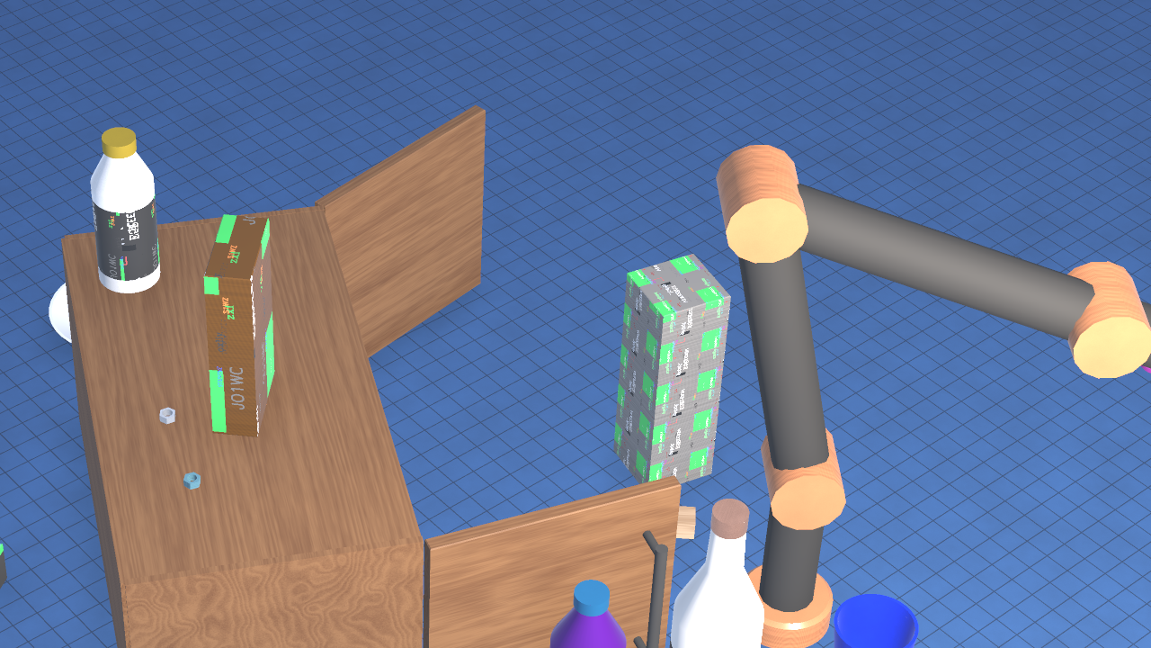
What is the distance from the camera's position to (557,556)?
7.254 ft

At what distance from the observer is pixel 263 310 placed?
86.96 inches

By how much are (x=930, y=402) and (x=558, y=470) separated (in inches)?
15.74

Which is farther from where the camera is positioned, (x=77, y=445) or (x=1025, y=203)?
(x=1025, y=203)

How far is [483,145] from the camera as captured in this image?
8.713 ft

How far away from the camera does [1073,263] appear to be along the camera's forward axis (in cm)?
285.4

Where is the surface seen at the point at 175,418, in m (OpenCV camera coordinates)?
(-0.347, 0.082, 2.251)

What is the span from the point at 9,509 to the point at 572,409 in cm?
56.6

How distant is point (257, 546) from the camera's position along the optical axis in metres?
2.136

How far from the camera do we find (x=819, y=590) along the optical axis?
2.400m

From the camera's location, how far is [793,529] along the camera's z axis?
7.581 ft

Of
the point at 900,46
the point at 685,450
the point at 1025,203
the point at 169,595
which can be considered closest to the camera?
the point at 169,595

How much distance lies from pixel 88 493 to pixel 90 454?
11.2 centimetres

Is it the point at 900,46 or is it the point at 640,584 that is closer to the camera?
the point at 640,584

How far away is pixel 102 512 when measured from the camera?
2.275 m

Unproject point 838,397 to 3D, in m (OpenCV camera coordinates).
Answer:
(0.270, 0.075, 2.664)

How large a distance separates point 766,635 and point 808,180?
73.3cm
